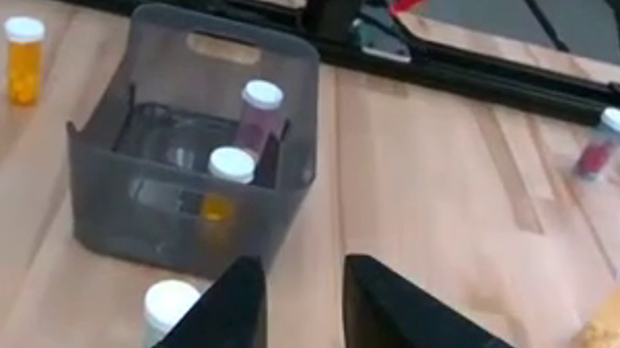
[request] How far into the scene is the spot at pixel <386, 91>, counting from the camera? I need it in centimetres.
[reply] roughly 66cm
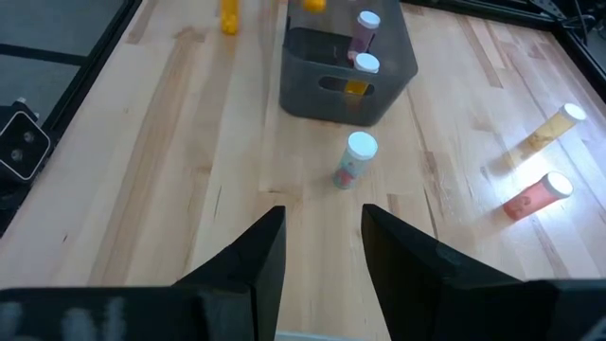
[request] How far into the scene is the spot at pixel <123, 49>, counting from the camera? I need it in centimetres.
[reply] roughly 36cm
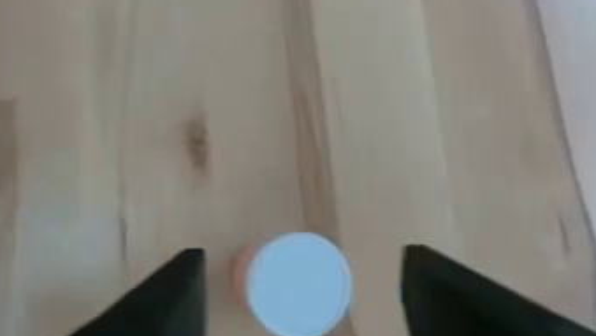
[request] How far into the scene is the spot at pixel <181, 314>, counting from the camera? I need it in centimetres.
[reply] roughly 8cm
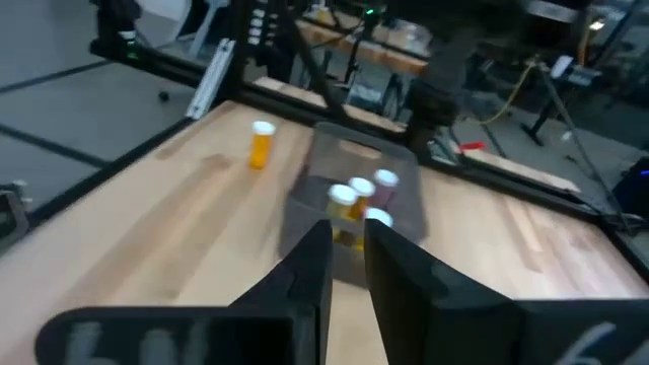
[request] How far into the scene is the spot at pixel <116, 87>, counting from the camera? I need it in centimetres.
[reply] roughly 233cm
